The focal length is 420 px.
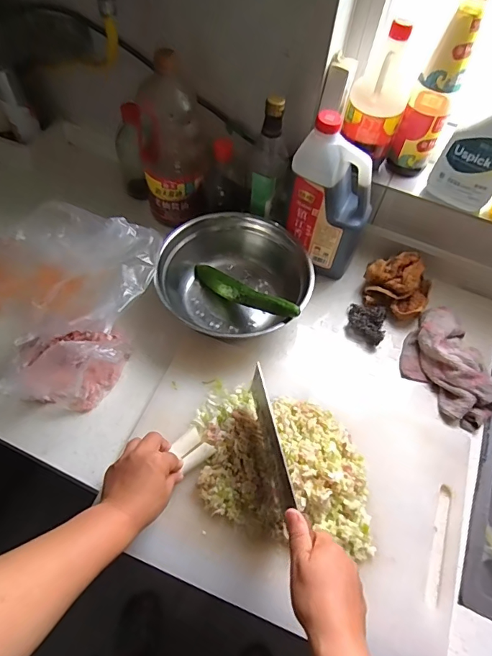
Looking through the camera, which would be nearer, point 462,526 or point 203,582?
point 203,582

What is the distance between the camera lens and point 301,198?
2.277 ft

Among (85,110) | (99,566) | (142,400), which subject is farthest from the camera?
(85,110)

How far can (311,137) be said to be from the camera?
25.34 inches

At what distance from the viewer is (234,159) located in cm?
72.3

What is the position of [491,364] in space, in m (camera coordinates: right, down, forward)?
(0.423, 0.062, 0.731)

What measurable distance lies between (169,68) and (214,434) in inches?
21.88

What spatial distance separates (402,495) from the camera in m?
0.611

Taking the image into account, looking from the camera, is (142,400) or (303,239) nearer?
(142,400)

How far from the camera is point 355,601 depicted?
0.395 meters

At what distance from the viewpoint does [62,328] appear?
661 mm

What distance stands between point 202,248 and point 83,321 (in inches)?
10.27

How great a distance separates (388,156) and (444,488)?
549 millimetres

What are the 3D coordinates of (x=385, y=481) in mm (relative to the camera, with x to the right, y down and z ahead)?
(206, 226, 625)

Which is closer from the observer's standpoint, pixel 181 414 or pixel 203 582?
pixel 203 582

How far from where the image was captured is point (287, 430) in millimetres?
615

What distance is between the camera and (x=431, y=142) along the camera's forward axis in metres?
0.702

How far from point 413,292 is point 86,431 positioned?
58.8 centimetres

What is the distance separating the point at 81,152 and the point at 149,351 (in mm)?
568

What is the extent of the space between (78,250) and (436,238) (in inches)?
27.23

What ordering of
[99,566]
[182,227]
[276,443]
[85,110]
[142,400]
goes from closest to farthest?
[99,566], [276,443], [142,400], [182,227], [85,110]

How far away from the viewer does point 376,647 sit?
51.0cm

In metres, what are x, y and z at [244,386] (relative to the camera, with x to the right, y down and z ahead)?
(-0.003, 0.091, 0.661)
